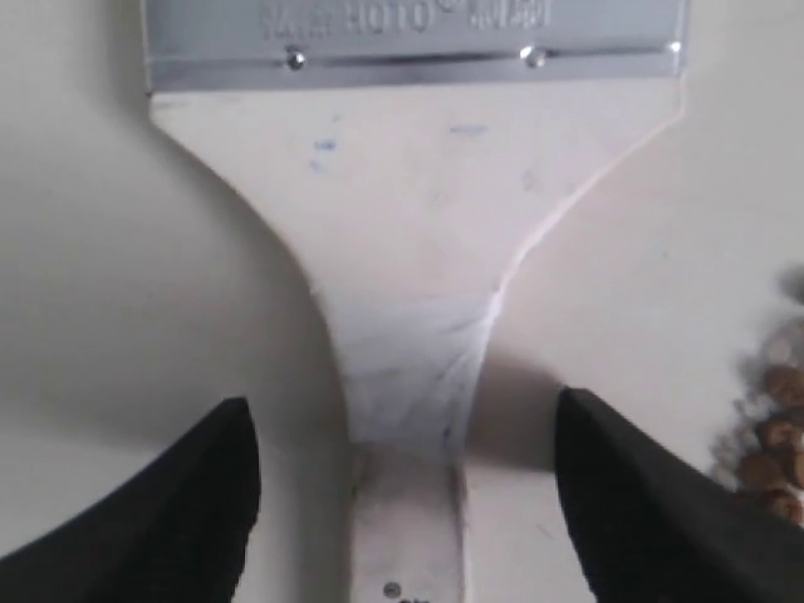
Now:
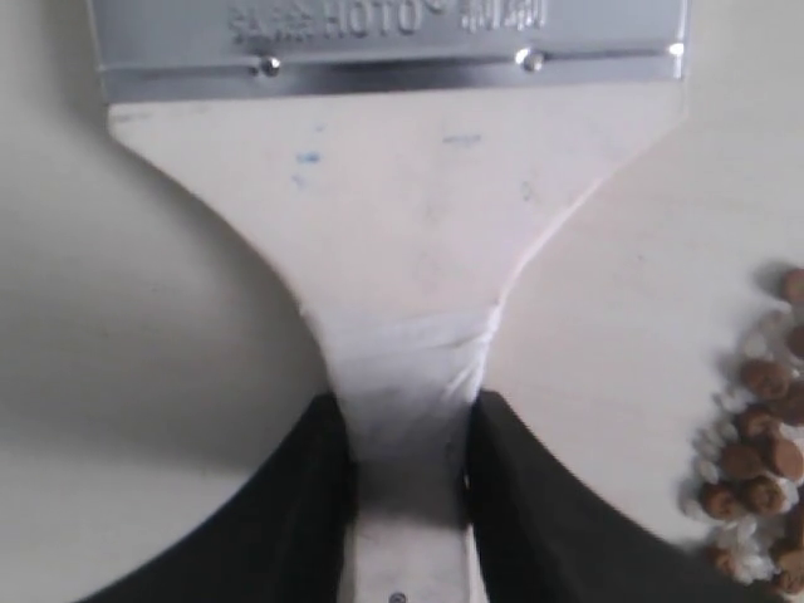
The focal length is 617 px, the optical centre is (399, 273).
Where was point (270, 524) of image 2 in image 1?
on the gripper
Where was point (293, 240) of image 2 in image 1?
[313, 219]
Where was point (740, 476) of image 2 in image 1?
[759, 487]
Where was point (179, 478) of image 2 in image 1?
hidden
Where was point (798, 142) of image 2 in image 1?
out of view
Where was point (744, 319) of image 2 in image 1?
[766, 323]
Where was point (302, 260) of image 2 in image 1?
[320, 240]
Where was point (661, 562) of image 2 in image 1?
on the gripper
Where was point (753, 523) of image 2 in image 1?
hidden
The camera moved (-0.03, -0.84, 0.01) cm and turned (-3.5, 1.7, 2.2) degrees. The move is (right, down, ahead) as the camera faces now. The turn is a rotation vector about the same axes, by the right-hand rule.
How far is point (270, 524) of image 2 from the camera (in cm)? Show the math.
Same point in image 1: it moves with the camera, so can't triangulate
Estimated depth ≈ 7.5 cm
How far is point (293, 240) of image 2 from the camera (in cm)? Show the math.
Same point in image 1: (313, 219)
Lens distortion: small
Without the rotation = (313, 219) rotated by (3.5, -1.7, -2.2) degrees = (291, 184)
Disparity in y = 184 − 240 = -56 px
Pixels from centre = 184 − 273 = -89 px
Depth = (focal length × move down − pixels from centre × move ahead) ÷ disparity = (617 × (-0.84) − (-89) × 0.01) ÷ (-56) = (-518.28 − (-0.89)) ÷ (-56) = -517.39 ÷ (-56) = 9.2 cm
